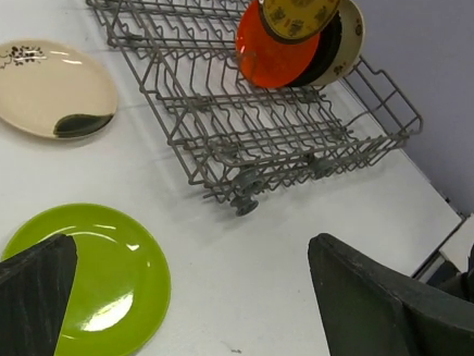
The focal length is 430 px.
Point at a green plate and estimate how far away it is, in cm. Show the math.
Pixel: (122, 286)
Opposite edges: (58, 207), (132, 352)
Apparent span = sqrt((132 - 58)^2 + (352 - 207)^2) = 163 px
True span ≈ 14.8 cm
Depth = focal length * true span / apparent span = 430 * 14.8 / 163 = 39.0 cm
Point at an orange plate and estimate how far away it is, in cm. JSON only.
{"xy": [272, 63], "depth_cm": 64.4}
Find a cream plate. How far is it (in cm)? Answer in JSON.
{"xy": [45, 86], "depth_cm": 48.3}
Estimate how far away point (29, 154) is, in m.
0.430
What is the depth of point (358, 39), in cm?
66.4
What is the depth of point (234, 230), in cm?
49.5
